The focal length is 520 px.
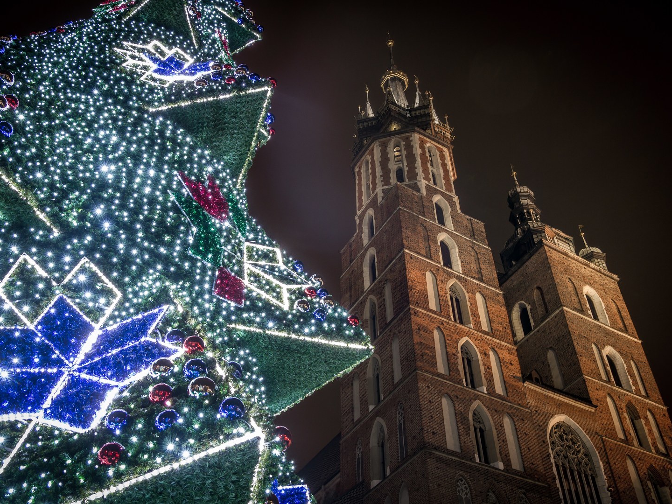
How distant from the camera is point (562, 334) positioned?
23.3 metres

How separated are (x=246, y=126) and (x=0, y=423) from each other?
4.05 metres

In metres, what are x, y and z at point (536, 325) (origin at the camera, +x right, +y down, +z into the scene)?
(9.70, 3.58, 25.19)

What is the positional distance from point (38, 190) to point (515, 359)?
1833 cm

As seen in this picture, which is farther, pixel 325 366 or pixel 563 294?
pixel 563 294

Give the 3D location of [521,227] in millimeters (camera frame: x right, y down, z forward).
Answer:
(12455, -1610, 34859)

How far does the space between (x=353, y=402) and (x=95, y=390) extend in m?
17.2

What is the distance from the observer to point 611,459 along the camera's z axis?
61.0ft

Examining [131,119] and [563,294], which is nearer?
[131,119]

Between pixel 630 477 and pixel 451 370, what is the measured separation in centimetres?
801

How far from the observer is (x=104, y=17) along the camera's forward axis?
5.82m

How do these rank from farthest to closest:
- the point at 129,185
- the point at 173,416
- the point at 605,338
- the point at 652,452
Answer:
the point at 605,338 > the point at 652,452 > the point at 129,185 > the point at 173,416

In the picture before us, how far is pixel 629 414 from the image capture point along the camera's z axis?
21453mm

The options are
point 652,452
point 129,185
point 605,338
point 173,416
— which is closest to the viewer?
point 173,416

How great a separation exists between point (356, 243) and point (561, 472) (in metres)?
12.7

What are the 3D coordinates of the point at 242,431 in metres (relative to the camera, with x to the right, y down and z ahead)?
(-0.60, 1.16, 3.37)

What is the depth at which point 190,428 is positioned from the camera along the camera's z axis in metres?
3.28

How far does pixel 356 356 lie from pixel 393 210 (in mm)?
17898

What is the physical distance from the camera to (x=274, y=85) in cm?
611

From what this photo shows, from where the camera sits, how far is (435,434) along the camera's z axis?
14942mm

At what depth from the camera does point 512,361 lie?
1910cm

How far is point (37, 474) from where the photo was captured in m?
2.95

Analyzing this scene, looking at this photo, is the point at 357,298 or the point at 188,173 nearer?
the point at 188,173
